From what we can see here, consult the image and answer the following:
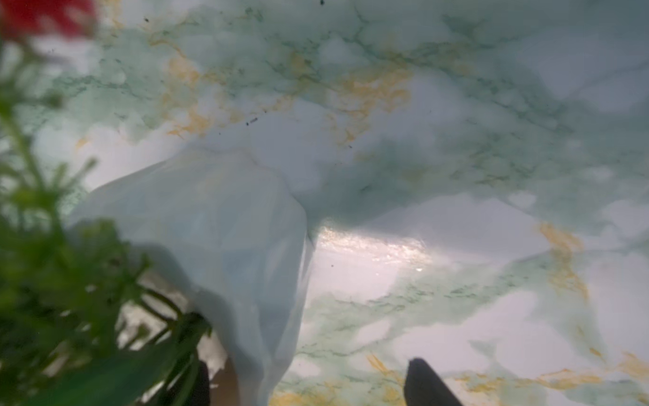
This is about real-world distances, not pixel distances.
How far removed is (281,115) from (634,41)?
137 millimetres

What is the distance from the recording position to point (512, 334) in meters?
0.166

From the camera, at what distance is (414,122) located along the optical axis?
0.140m

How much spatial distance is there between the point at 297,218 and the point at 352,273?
40 millimetres

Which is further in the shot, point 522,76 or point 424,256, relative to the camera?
point 424,256

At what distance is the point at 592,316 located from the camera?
0.160 m

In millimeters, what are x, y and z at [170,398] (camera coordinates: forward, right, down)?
(80, -40, 48)

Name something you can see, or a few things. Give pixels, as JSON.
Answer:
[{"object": "pot", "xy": [220, 225]}]

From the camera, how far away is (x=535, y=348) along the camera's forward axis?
0.167m

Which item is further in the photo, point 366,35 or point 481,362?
point 481,362

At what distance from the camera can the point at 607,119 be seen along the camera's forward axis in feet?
0.446

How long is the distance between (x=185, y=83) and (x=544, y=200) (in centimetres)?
16.6

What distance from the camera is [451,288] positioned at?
16.1 cm

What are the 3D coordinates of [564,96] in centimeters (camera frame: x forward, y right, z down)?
(13.4, 9.5, -4.0)

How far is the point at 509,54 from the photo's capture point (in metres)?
0.131

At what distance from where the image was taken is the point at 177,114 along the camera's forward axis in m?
0.143

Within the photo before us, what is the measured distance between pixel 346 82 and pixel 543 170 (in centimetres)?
9.0

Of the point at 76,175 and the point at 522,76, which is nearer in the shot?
the point at 522,76
